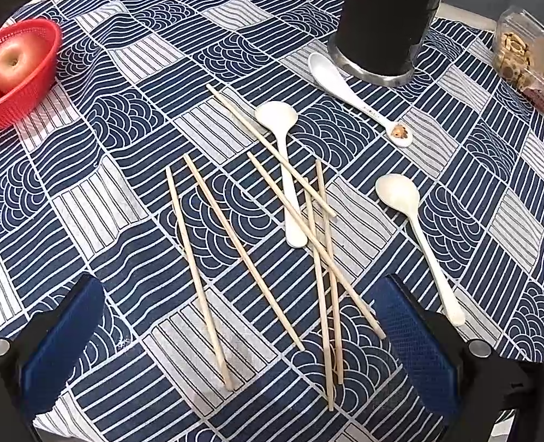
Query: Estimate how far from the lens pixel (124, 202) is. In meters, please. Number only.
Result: 0.267
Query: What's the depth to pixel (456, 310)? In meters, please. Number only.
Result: 0.254
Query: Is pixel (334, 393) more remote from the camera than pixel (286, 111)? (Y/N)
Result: N
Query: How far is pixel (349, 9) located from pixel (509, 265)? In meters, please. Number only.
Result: 0.323
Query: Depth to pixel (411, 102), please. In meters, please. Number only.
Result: 0.357
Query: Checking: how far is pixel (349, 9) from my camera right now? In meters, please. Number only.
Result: 0.315
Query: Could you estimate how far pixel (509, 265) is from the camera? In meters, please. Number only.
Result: 0.279
